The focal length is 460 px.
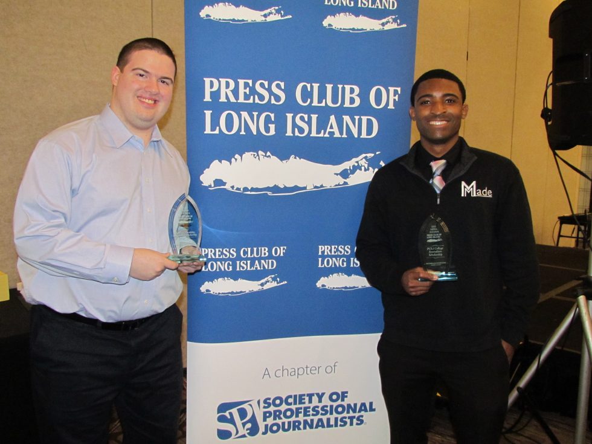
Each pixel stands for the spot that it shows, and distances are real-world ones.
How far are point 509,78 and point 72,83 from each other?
5.05 metres

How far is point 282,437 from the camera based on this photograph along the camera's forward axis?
196 centimetres

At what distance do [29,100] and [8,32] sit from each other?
0.37 metres

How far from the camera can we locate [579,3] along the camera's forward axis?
157cm

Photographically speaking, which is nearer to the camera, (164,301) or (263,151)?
(164,301)

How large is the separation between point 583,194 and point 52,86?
8.38 meters

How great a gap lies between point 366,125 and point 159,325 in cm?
114

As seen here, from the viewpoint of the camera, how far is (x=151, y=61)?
1.45 metres

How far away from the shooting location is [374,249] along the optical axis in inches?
70.7

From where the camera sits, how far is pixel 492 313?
1.61 metres

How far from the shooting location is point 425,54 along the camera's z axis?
446 centimetres

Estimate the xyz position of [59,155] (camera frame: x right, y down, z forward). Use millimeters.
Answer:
(-703, -197, 1356)

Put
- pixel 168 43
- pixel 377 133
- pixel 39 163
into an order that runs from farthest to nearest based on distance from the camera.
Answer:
pixel 168 43, pixel 377 133, pixel 39 163

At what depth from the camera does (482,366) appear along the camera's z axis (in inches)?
62.0

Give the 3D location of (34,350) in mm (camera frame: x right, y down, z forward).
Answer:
(-814, 398, 1419)

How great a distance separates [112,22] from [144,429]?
2.43 metres

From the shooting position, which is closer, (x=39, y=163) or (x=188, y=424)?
(x=39, y=163)

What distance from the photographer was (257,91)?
1786 millimetres

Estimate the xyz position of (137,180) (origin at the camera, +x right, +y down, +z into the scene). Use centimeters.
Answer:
(-52, -14, 150)

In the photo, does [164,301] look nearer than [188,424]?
Yes

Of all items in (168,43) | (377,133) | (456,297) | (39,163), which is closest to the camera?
(39,163)

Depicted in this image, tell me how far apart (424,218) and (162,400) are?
1125 millimetres

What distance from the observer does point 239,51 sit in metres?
1.75
